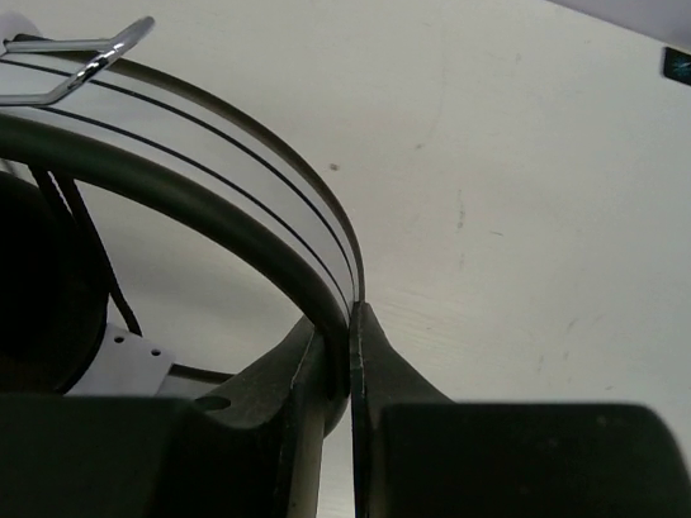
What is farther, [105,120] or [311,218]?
[311,218]

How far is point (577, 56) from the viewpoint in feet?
1.448

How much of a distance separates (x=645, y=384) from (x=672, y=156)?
206 mm

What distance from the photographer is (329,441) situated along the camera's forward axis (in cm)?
36.6

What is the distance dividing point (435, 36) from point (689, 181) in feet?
0.863

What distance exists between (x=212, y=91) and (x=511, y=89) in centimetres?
25.4

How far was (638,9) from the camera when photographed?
437 mm

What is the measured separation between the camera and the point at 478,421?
0.108 ft

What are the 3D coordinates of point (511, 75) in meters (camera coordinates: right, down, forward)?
(0.146, -0.162, 0.431)

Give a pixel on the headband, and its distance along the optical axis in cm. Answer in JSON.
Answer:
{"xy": [211, 138], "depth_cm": 10.9}

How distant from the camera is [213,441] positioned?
0.041 m

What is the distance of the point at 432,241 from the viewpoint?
0.399 m

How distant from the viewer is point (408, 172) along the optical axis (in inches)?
16.00

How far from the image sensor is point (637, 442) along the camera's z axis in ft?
0.104

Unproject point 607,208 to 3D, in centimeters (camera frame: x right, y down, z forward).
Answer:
(22.8, -4.4, 42.0)

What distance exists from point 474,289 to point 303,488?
0.337 m

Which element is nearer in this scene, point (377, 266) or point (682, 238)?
point (377, 266)

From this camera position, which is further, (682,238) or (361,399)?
(682,238)
